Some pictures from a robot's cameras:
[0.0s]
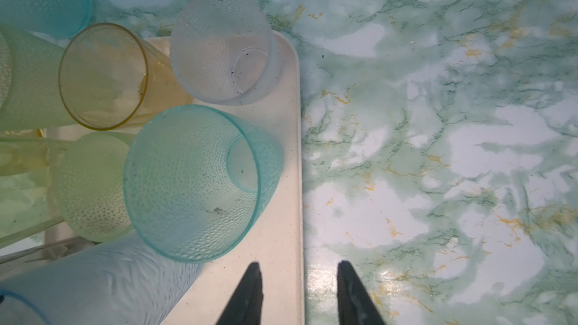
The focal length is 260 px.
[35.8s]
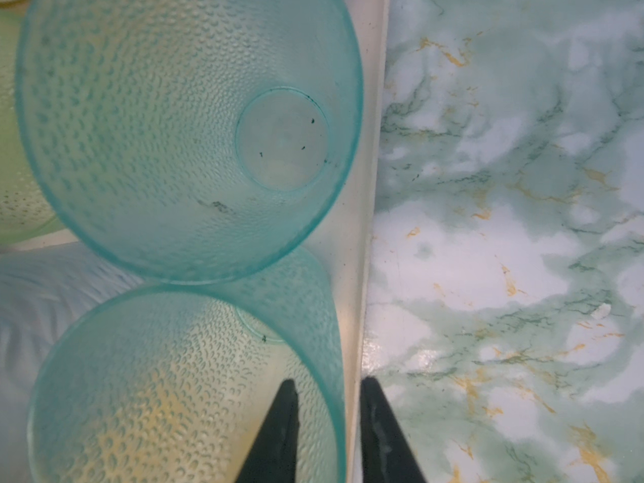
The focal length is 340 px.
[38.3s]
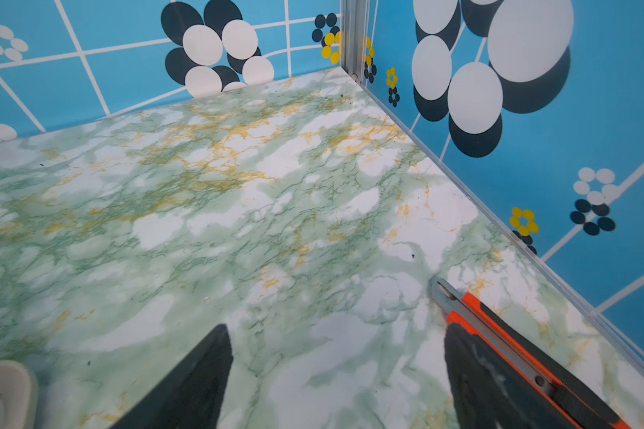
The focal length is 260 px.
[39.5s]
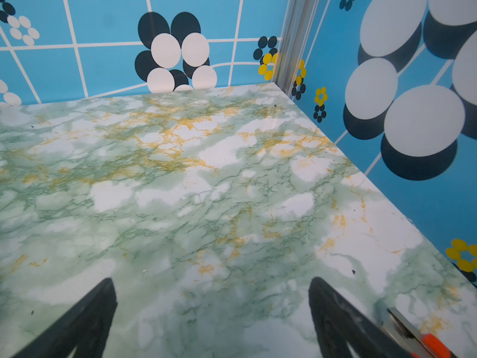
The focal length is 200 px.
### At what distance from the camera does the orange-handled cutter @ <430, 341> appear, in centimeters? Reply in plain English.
Somewhere near 13.5cm.

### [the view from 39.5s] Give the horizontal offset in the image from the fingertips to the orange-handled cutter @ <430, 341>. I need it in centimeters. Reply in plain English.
14.9cm to the right.

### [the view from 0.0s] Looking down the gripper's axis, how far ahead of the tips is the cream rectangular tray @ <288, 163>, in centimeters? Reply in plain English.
Around 14.3cm to go.

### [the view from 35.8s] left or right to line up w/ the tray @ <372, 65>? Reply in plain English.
The answer is right.

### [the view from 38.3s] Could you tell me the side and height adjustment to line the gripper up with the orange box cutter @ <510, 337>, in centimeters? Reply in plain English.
Move 12.5cm to the right and 8.7cm down.

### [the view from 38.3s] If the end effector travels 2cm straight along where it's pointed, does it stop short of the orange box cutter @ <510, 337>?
yes

